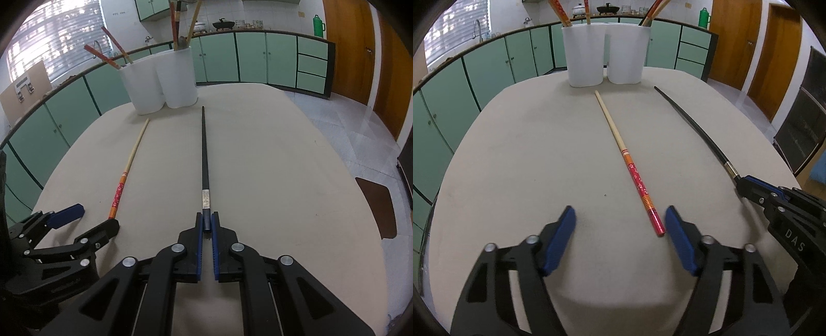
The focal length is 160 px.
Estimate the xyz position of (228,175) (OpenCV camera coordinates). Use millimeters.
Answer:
(22, -1, 161)

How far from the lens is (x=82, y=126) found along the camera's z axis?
3.425ft

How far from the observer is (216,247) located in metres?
0.085

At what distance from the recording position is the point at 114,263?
11.2 cm

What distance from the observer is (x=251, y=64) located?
59.95 inches

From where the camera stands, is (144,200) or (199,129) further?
(199,129)

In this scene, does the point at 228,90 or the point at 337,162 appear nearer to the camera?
the point at 337,162

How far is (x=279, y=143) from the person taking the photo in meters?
0.182

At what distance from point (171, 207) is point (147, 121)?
0.678 feet

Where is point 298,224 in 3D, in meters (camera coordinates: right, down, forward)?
(0.077, 0.040, 0.112)

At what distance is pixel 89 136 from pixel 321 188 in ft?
1.567

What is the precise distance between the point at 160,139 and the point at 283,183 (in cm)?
18.1

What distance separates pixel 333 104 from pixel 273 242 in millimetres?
2085

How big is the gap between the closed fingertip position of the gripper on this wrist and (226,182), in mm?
44

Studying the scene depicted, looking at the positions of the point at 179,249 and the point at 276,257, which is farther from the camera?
the point at 276,257

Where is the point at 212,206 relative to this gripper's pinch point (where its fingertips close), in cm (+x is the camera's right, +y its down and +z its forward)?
(0.4, -0.9, 1.1)

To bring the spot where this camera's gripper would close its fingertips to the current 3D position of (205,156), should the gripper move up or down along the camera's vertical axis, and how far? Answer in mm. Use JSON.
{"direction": "up", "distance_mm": 59}

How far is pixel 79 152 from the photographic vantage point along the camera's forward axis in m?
0.277

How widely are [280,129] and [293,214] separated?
0.431 ft

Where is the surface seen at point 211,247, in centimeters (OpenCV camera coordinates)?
(0.3, 5.5, 11.4)

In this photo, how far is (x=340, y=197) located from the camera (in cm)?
11.7

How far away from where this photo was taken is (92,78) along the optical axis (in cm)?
94.5

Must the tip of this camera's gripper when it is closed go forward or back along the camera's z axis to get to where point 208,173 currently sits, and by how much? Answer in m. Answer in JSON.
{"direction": "forward", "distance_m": 0.038}

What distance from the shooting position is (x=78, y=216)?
0.148 meters

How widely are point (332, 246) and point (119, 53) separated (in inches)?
99.91

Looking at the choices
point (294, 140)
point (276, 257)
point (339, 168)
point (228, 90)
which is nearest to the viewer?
point (276, 257)

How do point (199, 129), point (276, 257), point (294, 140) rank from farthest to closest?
1. point (199, 129)
2. point (294, 140)
3. point (276, 257)
